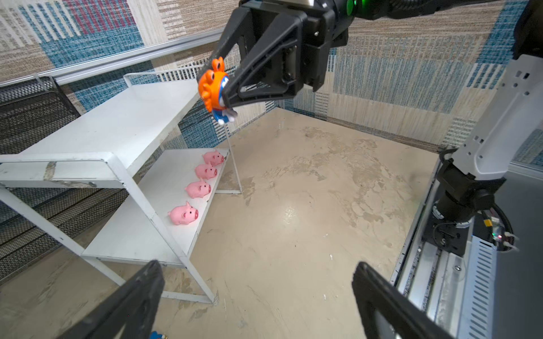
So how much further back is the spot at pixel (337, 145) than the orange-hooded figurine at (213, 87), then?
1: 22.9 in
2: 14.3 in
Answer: 1
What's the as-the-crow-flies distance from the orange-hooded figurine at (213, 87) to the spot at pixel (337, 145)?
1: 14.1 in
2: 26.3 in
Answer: 2
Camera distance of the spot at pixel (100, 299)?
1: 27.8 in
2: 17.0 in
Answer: 2
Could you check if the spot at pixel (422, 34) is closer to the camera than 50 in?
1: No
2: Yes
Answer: 2
